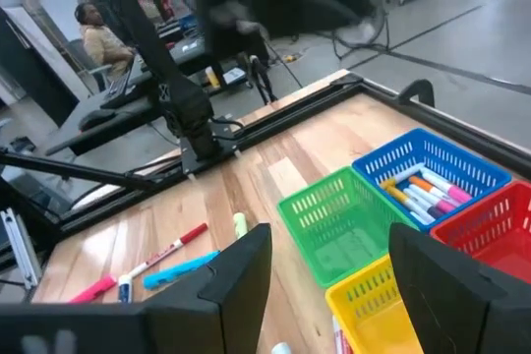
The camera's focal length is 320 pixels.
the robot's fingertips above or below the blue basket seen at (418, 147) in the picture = below
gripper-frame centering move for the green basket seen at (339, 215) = 4.3 cm to the right / 14.6 cm down
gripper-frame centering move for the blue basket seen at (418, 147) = 15.4 cm to the right / 5.9 cm down
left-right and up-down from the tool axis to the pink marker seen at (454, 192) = 17.3 cm to the right / 9.2 cm down
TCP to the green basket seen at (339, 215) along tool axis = 29.8 cm
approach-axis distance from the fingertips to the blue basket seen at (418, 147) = 33.8 cm
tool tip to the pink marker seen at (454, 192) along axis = 25.5 cm
